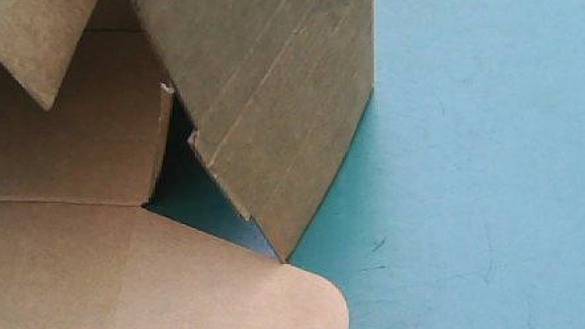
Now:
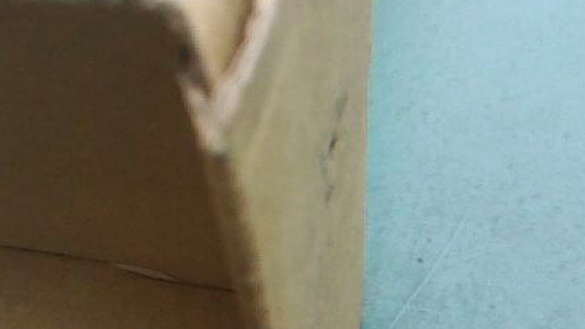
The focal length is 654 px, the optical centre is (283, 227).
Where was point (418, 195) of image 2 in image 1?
out of view
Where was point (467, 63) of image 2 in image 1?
out of view
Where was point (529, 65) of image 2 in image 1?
out of view
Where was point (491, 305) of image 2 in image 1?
out of view
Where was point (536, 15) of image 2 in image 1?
out of view
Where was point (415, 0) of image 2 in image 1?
out of view
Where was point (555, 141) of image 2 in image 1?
out of view
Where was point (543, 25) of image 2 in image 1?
out of view
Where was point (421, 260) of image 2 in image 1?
out of view
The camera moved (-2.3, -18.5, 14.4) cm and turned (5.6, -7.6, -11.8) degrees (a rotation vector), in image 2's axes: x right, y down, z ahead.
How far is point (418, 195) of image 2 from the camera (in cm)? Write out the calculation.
Match in image 1: out of view, so can't triangulate
Depth: about 27.0 cm
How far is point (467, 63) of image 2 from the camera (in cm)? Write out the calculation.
Match in image 1: out of view, so can't triangulate
Depth: about 30.0 cm
